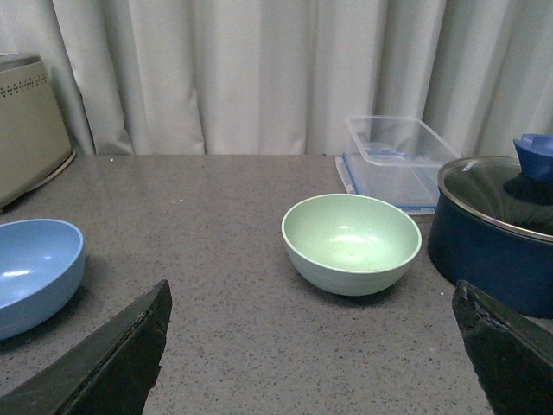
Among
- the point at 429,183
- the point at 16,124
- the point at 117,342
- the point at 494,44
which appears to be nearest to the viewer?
the point at 117,342

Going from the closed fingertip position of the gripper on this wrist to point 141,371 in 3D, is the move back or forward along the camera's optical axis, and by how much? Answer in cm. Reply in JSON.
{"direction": "back", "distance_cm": 1.8}

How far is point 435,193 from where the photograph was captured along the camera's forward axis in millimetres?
465

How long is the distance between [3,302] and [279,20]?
0.523 m

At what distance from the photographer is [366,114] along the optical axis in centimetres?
63.8

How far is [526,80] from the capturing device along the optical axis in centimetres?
60.2

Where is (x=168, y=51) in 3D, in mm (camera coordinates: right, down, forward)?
(-179, -264, 563)

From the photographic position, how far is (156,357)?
9.0cm

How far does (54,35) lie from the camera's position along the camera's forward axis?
560 mm

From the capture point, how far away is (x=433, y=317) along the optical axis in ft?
1.053

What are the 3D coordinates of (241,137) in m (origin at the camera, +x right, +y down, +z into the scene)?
(-0.067, -0.142, 0.653)

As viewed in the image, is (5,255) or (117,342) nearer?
(117,342)

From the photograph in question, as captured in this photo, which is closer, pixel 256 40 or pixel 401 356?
pixel 401 356

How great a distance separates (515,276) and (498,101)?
48.5 cm

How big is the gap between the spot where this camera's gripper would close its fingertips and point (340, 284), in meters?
0.217

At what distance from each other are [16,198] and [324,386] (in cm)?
54.2

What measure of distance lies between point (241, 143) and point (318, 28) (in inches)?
9.38

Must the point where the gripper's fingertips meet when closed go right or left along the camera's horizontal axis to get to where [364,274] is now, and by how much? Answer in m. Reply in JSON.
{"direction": "right", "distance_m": 0.066}

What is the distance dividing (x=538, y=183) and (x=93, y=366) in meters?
0.392

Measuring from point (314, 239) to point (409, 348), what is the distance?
0.150 m

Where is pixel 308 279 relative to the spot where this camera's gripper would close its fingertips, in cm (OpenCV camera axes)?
(2.3, 4.2, 22.9)

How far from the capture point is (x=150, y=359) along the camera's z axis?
8.7 cm

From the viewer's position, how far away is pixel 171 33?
550 mm

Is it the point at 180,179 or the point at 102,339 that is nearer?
the point at 102,339

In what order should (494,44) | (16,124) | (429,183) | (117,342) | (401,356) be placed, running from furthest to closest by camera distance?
1. (494,44)
2. (16,124)
3. (429,183)
4. (401,356)
5. (117,342)

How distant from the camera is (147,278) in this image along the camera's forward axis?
0.372m

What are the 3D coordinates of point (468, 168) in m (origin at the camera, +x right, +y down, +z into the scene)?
(0.218, -0.050, 0.389)
